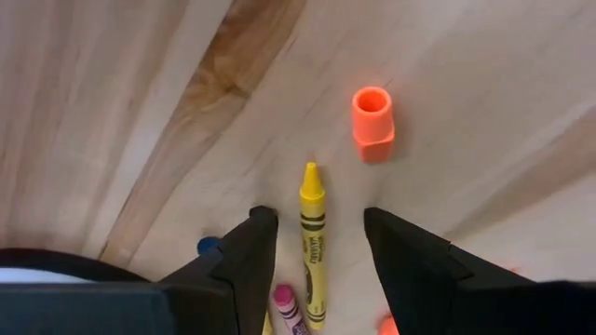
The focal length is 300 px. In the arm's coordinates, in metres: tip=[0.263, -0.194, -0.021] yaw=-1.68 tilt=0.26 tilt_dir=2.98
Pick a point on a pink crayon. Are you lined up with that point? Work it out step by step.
Pink crayon: at (286, 307)
Where the gripper would land: (327, 222)
Offset right in the image ≈ -0.016 m
Offset up in the image ≈ -0.037 m
Image right, in the arm's axes = (cos(yaw), sin(yaw)) = (cos(-1.68), sin(-1.68)) = (-0.109, -0.994)
Image up, in the arm's axes = (-sin(yaw), cos(yaw)) = (0.994, -0.109)
Move = offset right × image right + offset up × image up = -0.016 × (-0.109, -0.994) + (-0.037) × (0.994, -0.109) = (-0.035, 0.020) m
Goal = tip + move = (0.263, -0.194) + (-0.035, 0.020) = (0.228, -0.174) m
Distance to move = √((-0.035)² + 0.020²) = 0.040 m
Lined up (within 0.02 m)? 0.040 ≥ 0.02, so no
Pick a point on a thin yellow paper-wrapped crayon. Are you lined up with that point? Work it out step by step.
Thin yellow paper-wrapped crayon: at (313, 243)
Where the gripper would land: (327, 222)
Offset right in the image ≈ -0.005 m
Offset up in the image ≈ 0.001 m
Image right, in the arm's axes = (cos(yaw), sin(yaw)) = (cos(-1.68), sin(-1.68)) = (-0.109, -0.994)
Image up, in the arm's axes = (-sin(yaw), cos(yaw)) = (0.994, -0.109)
Move = offset right × image right + offset up × image up = -0.005 × (-0.109, -0.994) + 0.001 × (0.994, -0.109) = (0.002, 0.005) m
Goal = tip + move = (0.263, -0.194) + (0.002, 0.005) = (0.265, -0.189) m
Distance to move = √(0.002² + 0.005²) = 0.005 m
Lined up (within 0.02 m)? 0.005 < 0.02, so yes
